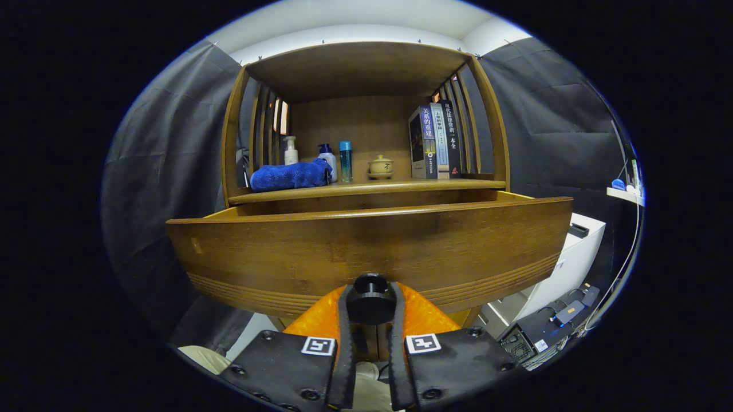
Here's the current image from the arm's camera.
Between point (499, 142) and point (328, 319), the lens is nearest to point (328, 319).
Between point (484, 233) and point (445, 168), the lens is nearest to point (484, 233).
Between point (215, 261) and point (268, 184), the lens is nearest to point (215, 261).
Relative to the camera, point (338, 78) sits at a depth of 16 inches.
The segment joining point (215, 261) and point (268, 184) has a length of 9 inches.
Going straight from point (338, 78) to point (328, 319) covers 24 inches.
